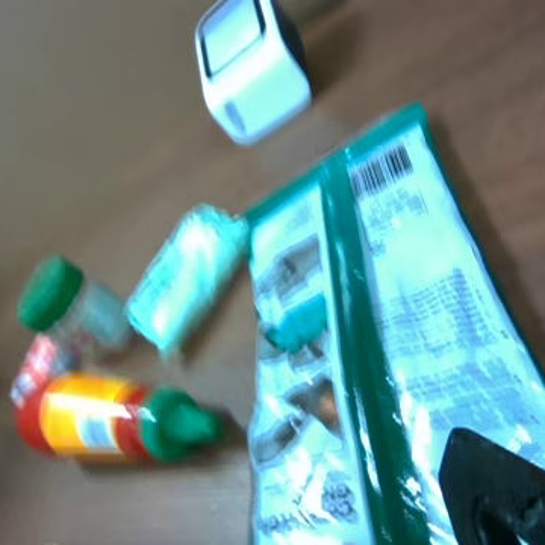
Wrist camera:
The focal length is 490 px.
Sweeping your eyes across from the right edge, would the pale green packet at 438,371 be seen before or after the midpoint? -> Before
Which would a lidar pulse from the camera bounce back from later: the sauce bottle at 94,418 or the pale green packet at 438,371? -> The sauce bottle
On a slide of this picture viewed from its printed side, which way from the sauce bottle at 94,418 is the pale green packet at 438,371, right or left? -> Right
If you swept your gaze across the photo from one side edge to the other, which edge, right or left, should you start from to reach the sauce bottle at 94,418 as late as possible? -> Right
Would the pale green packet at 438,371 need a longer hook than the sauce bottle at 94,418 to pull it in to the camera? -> No
